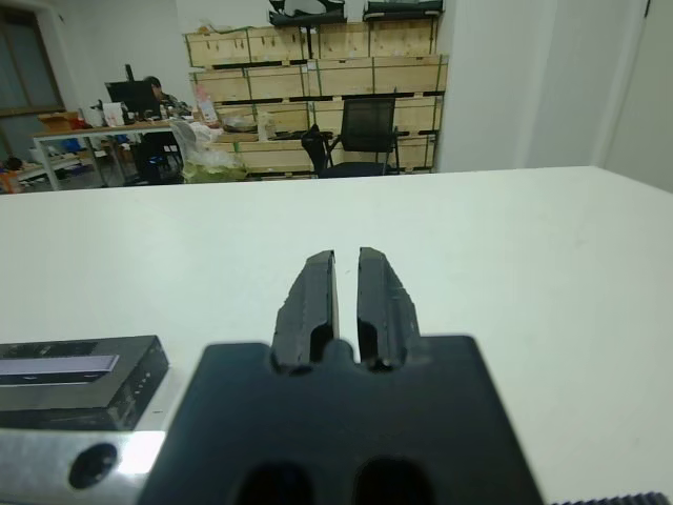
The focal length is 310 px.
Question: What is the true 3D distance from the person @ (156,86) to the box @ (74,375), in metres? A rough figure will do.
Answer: That's roughly 4.3 m.

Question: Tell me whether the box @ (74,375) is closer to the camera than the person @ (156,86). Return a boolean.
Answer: True

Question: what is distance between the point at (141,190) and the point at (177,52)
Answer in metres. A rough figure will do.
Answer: It comes to 3.8 m.

